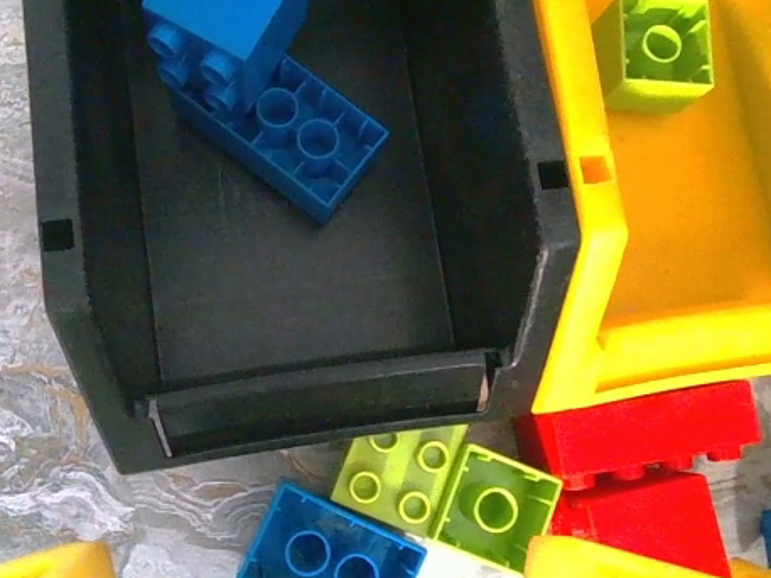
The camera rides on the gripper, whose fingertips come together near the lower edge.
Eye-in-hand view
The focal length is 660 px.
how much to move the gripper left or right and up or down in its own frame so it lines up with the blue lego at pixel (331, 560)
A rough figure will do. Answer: The alignment correction needed for the blue lego at pixel (331, 560) in the gripper's own frame is 0.01 metres to the right and 0.08 metres down.
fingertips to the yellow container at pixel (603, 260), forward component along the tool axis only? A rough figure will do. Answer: Approximately 0.08 metres.
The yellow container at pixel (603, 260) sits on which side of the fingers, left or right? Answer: From what I can see, right.
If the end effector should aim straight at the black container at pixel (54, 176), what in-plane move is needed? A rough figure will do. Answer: The offset is 0.06 metres to the left and 0.04 metres up.
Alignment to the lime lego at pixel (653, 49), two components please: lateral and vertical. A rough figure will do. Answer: Move the gripper 0.12 metres to the right and 0.06 metres up.
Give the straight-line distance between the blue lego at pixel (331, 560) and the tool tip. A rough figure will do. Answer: I estimate 0.11 metres.
